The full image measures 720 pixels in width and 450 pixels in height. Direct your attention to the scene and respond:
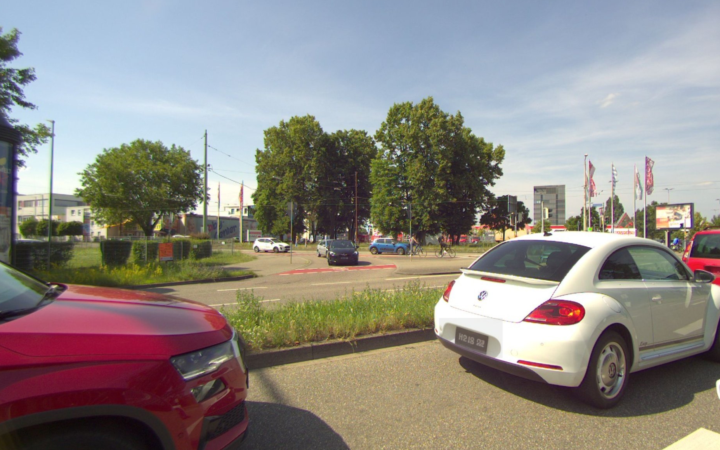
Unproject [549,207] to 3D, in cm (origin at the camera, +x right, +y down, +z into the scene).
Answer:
(1048, -91, 2102)

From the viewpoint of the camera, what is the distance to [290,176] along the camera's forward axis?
66629 millimetres

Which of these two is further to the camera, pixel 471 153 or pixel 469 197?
pixel 469 197

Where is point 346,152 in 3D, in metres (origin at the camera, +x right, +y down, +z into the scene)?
(-2.49, -12.59, 69.52)

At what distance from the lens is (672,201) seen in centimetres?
4381

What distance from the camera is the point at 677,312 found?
401 centimetres

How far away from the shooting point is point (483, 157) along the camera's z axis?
62.4m

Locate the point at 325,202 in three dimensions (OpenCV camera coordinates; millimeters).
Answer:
(-5900, -3640, 65439)

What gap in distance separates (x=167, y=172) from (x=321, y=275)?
242 ft

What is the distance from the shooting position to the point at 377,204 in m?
58.8

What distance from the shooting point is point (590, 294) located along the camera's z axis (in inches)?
129

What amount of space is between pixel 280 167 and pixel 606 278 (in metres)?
70.2

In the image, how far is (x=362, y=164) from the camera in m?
71.3

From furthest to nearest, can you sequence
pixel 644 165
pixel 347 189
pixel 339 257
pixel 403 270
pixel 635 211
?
pixel 347 189, pixel 635 211, pixel 644 165, pixel 339 257, pixel 403 270

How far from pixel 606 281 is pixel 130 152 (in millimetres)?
90903

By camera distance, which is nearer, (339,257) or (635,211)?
(339,257)

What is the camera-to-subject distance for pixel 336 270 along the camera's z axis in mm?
17221

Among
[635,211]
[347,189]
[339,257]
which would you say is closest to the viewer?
[339,257]

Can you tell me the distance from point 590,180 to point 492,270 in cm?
5850

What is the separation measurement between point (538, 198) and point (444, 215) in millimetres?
39311

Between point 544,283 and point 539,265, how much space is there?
6.2 inches

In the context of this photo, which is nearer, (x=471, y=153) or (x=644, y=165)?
(x=644, y=165)

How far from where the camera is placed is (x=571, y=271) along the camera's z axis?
135 inches
